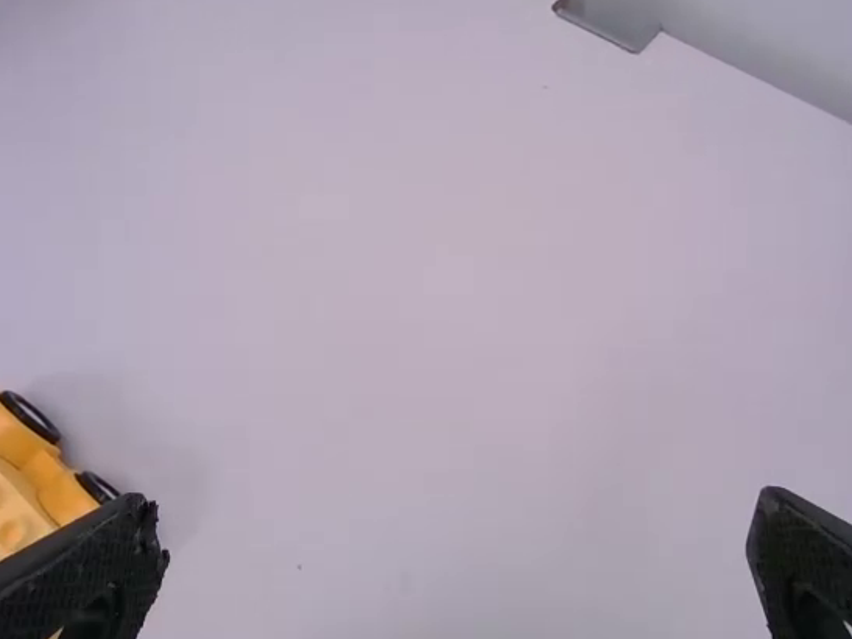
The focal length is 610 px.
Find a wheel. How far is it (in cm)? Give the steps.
Position in the image: (31, 418)
Edge pixels: (1, 391), (59, 441)
Apparent size = sqrt((59 - 1)^2 + (441 - 391)^2) = 77 px
Physical size: about 2.7 cm
Distance = focal length * physical size / apparent size = 610 * 2.7 / 77 = 21.4 cm
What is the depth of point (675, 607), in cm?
21.5
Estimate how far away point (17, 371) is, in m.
0.247
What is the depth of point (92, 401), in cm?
24.3
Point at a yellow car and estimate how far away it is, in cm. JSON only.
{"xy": [14, 490], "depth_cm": 19.4}
